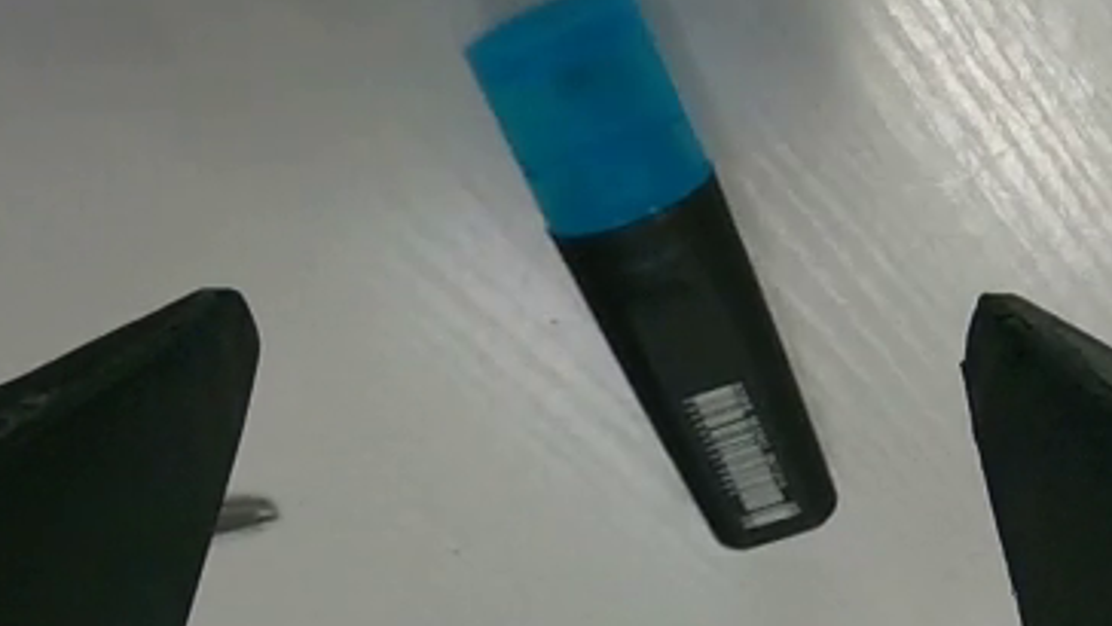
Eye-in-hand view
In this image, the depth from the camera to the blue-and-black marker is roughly 17.1 centimeters.
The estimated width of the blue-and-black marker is 2.5 centimeters.
